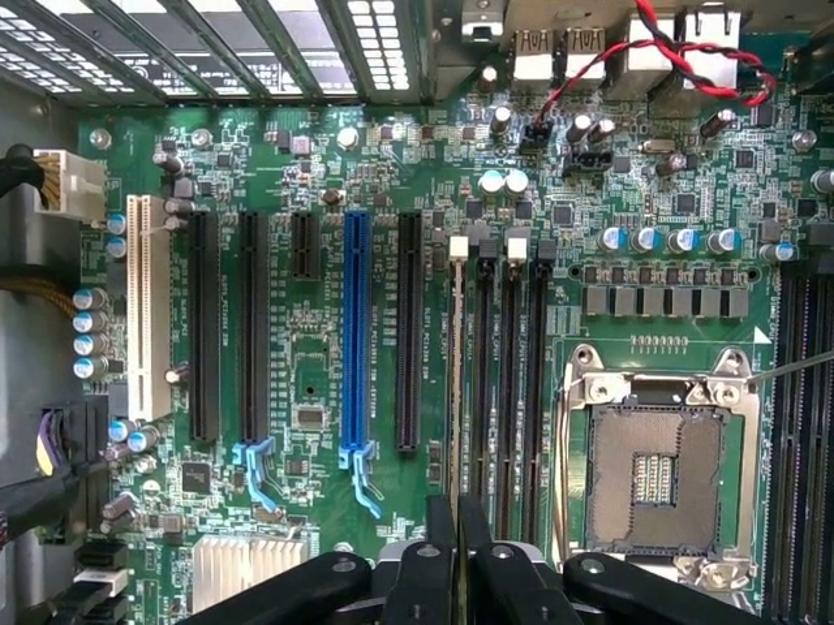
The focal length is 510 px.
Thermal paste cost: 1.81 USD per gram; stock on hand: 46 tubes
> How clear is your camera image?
Well lit and mostly sharp.
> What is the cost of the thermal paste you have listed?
1.81 USD per gram.
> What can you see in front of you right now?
I see a computer's circuit board inside a metal case, with rows of slots, an empty processor socket and my black gripper at the bottom edge.
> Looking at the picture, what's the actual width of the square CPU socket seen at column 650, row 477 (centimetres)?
5.1 centimeters
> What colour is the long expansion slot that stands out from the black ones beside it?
It is blue.
